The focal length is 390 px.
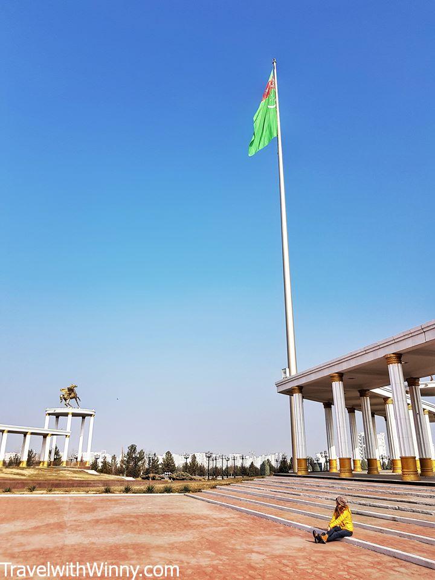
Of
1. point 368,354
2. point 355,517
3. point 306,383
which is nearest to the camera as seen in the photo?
point 355,517

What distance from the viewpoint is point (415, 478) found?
16.8 metres

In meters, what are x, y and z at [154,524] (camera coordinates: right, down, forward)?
(-1.74, 6.53, 10.93)

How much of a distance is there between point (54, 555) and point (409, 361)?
61.4 ft

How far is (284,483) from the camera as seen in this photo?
2109 centimetres

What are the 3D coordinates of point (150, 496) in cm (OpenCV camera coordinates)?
(-334, 1034, 1958)

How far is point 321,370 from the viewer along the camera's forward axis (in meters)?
23.8

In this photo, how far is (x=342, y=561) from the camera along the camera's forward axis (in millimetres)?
7004

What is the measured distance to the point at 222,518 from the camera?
1201cm

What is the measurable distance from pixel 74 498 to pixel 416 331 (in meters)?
17.7

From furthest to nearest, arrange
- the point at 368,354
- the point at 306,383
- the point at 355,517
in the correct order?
the point at 306,383, the point at 368,354, the point at 355,517

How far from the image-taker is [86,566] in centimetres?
676

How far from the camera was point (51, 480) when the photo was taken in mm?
32562

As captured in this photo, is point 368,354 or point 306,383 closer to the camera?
point 368,354

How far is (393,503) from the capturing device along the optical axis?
41.0ft

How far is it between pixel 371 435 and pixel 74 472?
34.1 meters

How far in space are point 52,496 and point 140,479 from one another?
20.9 meters

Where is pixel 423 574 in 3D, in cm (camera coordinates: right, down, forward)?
(330, 456, 627)

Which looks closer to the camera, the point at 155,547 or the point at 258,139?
the point at 155,547

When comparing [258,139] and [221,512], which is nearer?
[221,512]

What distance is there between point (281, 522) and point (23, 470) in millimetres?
40189

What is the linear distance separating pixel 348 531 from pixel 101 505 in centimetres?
1083

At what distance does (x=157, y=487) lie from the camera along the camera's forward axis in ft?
76.0
